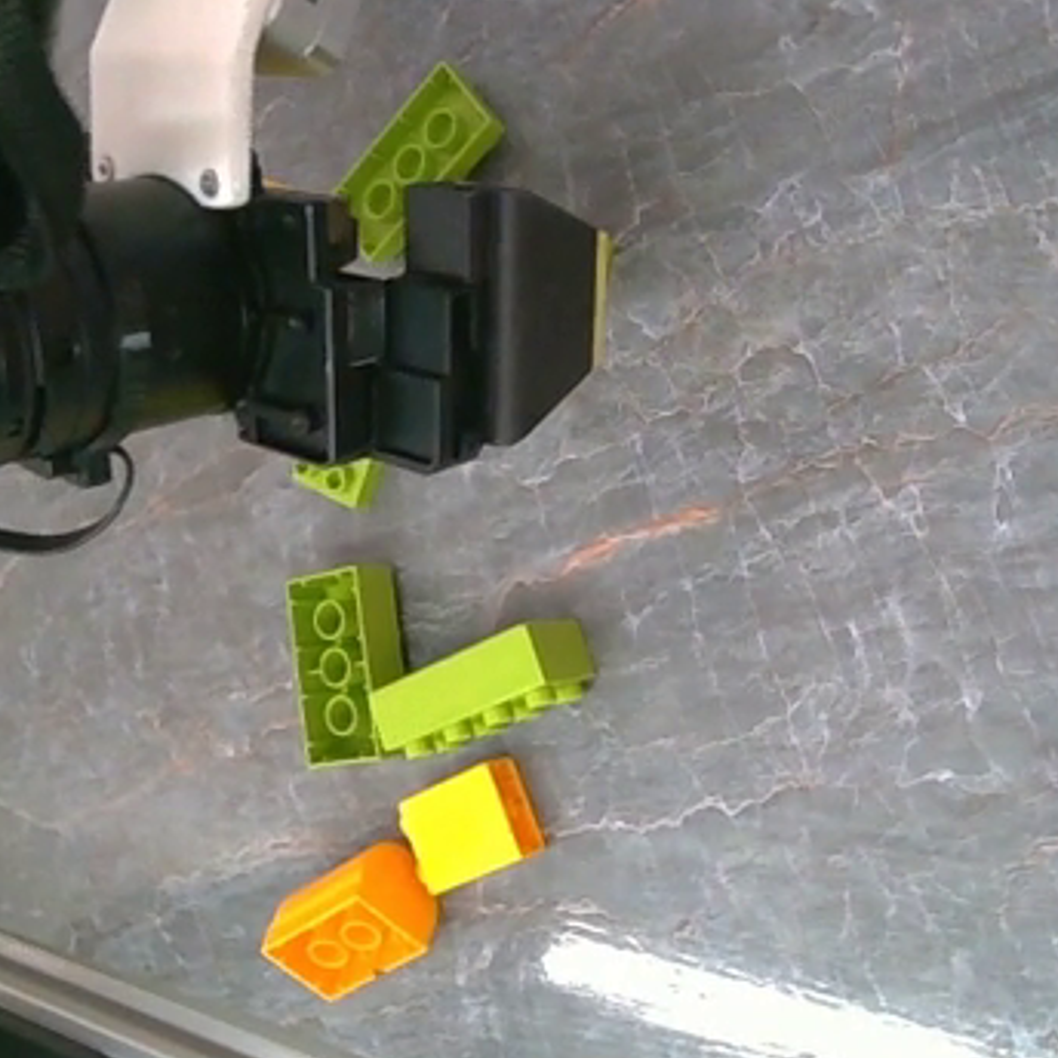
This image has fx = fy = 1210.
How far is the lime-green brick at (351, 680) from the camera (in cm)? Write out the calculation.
True size: about 6.4 cm
Edges: (338, 571), (362, 761)
Size in the image = sqrt((362 - 338)^2 + (761 - 571)^2) = 192 px
Depth = focal length * true size / size in the image = 1210 * 6.4 / 192 = 40.3 cm
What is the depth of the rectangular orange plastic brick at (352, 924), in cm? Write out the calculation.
True size: about 5.5 cm
Edges: (278, 965), (421, 887)
Size in the image = sqrt((421 - 278)^2 + (965 - 887)^2) = 163 px
Depth = focal length * true size / size in the image = 1210 * 5.5 / 163 = 40.8 cm
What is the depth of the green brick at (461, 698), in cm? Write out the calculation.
True size: about 7.2 cm
Edges: (375, 734), (588, 646)
Size in the image = sqrt((588 - 375)^2 + (734 - 646)^2) = 230 px
Depth = focal length * true size / size in the image = 1210 * 7.2 / 230 = 37.9 cm
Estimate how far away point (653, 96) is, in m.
0.371
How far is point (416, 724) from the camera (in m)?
0.369
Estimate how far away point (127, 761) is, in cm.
48.2
